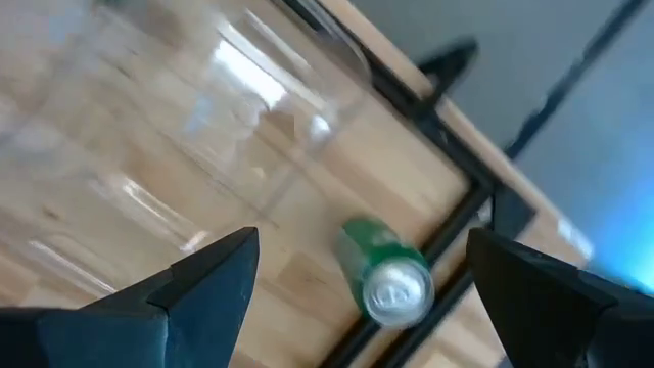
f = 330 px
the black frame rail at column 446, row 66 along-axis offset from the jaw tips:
24.5cm.
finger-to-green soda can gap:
14.2cm.
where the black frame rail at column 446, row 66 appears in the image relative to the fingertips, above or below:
Above.
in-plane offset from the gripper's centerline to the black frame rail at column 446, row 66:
Right: 9.8cm, up: 5.3cm.
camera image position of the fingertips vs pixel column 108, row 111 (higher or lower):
Lower.
